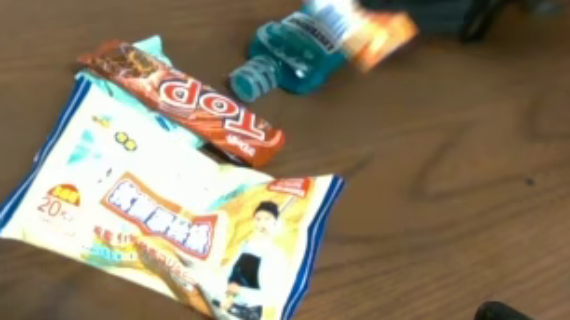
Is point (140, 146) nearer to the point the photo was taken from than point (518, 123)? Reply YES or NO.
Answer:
YES.
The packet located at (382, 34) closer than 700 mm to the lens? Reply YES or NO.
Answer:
YES.
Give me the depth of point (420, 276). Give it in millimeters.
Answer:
About 477 mm.
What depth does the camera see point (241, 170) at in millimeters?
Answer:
About 466 mm.
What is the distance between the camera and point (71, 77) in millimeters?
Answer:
About 514 mm.
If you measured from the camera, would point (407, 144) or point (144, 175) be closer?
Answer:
Point (144, 175).
